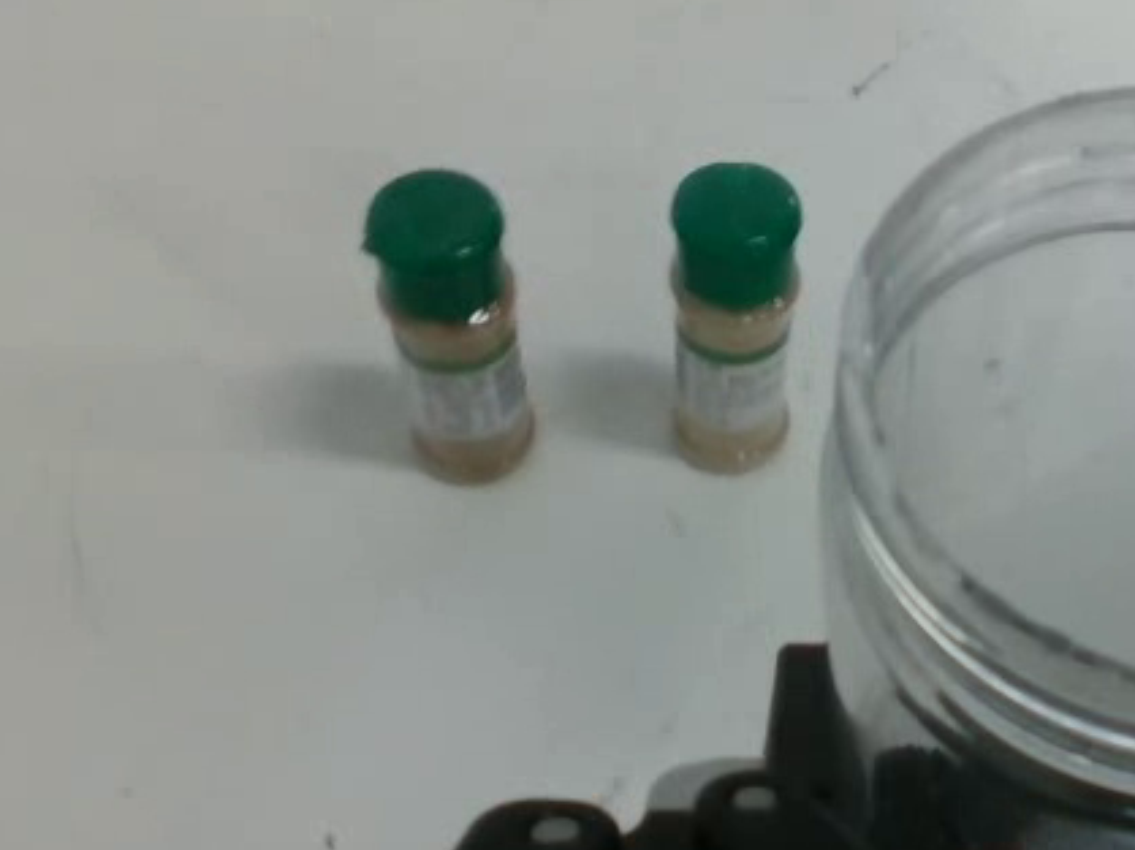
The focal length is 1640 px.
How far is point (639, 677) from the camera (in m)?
0.477
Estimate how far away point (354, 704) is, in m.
0.467
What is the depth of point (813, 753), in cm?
16.1
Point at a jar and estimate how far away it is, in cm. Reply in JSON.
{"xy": [433, 232], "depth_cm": 43.1}
